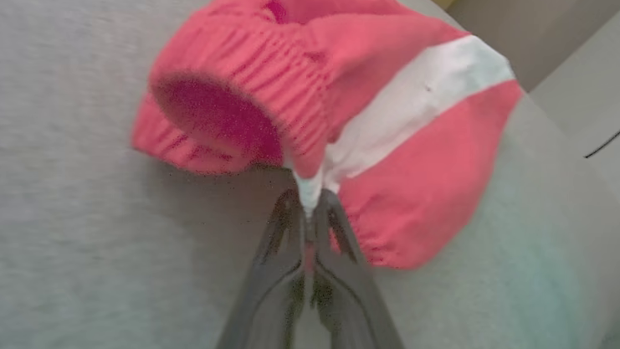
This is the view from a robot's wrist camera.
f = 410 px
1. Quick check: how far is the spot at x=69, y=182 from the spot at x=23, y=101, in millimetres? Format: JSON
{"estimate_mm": 31}
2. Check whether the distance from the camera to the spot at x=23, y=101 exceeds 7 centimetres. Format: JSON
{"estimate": true}
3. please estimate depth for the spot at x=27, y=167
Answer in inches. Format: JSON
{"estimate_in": 4.4}
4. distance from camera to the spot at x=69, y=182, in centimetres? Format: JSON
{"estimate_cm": 11.8}
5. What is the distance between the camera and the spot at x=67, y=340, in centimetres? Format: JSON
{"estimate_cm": 9.8}
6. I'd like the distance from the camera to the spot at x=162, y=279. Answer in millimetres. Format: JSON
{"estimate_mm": 120}
